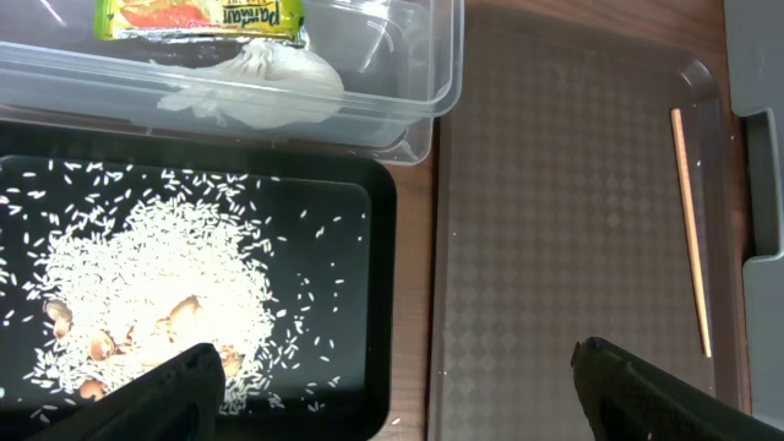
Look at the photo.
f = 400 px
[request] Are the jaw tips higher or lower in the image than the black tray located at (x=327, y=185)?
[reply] The jaw tips are lower in the image.
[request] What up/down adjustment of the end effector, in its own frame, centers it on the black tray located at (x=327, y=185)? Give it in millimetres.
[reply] You'd move 37 mm down.
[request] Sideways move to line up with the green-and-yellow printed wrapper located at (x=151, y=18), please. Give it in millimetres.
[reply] 165 mm left or so.
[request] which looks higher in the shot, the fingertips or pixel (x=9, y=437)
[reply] In the shot, the fingertips appear higher than pixel (x=9, y=437).
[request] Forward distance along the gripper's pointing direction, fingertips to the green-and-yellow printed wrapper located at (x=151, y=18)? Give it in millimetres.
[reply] 228 mm more.
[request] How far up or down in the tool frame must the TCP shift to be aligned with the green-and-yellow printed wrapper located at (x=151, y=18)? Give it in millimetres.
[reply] The gripper should go 78 mm up.
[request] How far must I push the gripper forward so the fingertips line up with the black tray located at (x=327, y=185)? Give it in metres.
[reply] Around 0.214 m to go.
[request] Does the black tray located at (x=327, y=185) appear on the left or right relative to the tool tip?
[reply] Confirmed: left.
